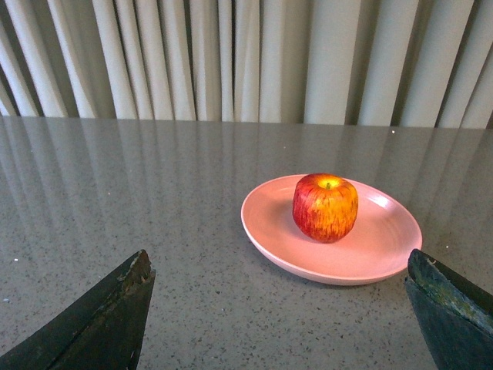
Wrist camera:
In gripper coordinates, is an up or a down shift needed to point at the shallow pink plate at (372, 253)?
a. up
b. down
b
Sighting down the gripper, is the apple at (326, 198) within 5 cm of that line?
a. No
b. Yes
a
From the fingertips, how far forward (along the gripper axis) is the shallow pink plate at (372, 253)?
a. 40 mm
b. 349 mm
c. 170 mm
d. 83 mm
c
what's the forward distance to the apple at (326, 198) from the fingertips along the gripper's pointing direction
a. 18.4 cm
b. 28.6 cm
a
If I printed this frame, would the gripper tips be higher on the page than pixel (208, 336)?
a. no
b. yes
b
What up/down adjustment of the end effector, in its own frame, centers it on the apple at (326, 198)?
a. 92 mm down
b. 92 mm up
a
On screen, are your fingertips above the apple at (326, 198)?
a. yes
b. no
b
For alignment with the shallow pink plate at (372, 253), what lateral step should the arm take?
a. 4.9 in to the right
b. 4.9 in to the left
a
